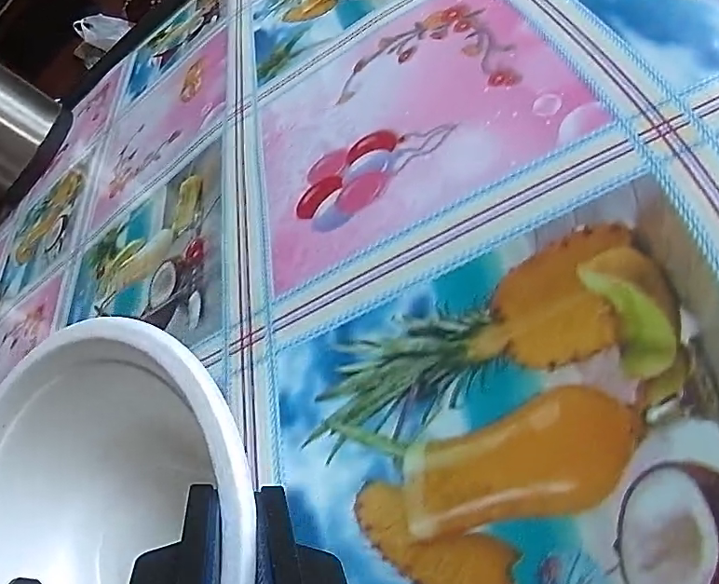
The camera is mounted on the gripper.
> Where in the image can you see a bowl?
x=85, y=486
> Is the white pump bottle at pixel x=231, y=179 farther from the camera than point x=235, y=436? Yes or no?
This image doesn't seem to have a white pump bottle in it.
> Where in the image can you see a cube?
I can't answer that: there isn't a cube in the photo.
